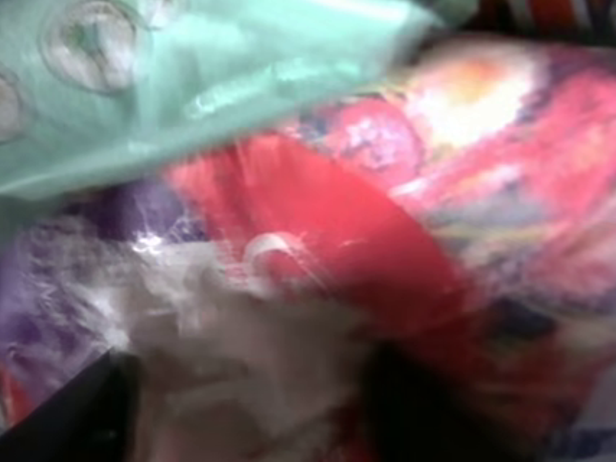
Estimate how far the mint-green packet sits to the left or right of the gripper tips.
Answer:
Approximately 0.031 meters to the left.
